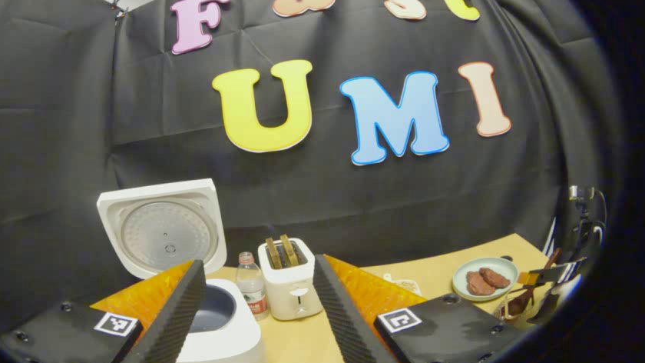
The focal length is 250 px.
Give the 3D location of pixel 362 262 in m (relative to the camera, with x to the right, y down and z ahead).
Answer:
(0.169, 0.348, 0.888)

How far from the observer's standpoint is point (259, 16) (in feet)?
2.352

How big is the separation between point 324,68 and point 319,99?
0.433ft

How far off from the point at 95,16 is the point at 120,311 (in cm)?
138.0

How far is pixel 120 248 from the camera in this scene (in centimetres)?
37.1

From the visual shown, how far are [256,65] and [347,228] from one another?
72.9 centimetres

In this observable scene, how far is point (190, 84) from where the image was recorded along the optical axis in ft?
2.434

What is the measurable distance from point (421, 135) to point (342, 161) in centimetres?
30.3

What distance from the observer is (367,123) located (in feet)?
2.618

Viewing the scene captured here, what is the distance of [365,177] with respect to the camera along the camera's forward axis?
2.719 feet

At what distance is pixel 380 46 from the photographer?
29.75 inches

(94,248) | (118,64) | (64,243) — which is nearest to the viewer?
(64,243)

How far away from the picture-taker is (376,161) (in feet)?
2.689

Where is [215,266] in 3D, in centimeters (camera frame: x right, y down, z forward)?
(-24.2, 24.3, 52.1)

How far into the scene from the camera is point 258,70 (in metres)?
0.752

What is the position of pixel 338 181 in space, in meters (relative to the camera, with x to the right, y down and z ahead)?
(0.054, -0.001, 0.831)

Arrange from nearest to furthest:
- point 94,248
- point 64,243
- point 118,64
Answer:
point 64,243, point 94,248, point 118,64

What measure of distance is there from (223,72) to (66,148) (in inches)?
27.31

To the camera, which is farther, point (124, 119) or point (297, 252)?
point (124, 119)

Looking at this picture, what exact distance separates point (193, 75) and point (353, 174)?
0.716 m

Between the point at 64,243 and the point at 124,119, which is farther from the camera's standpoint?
the point at 124,119

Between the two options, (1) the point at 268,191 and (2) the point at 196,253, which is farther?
(1) the point at 268,191

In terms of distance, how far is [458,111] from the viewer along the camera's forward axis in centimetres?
78.5
